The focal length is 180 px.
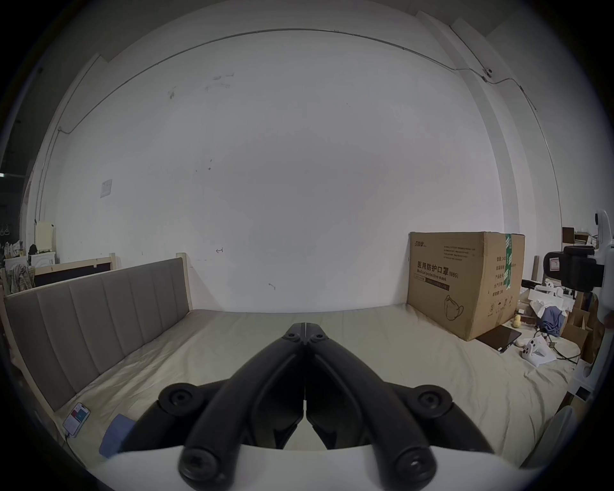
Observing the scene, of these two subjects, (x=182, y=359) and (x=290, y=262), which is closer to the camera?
(x=182, y=359)

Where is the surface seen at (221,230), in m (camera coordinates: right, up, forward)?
(-0.538, 0.096, 1.059)

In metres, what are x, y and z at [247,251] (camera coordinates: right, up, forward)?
(-0.362, -0.029, 1.075)

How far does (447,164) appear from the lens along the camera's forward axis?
1.100 meters

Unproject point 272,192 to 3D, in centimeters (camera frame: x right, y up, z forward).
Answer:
(-21.2, 32.5, 106.3)

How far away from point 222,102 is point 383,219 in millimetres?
1465

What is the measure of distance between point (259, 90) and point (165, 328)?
5.542 feet

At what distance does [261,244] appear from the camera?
1.077 meters

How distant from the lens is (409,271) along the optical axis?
3.720 ft

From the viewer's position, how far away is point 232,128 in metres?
1.019

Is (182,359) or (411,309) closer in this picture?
(182,359)

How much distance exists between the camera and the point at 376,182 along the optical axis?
1.088 meters

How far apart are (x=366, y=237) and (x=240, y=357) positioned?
94.8 cm

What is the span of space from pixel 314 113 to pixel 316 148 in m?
0.285

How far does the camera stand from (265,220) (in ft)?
3.513

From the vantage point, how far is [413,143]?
3.540ft

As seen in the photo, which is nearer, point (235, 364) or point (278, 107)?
point (235, 364)

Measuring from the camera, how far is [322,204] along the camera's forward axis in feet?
3.548

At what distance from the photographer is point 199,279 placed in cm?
106.5

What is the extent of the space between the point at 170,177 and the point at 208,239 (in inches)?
22.97

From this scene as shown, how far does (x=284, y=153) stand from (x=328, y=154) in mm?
285
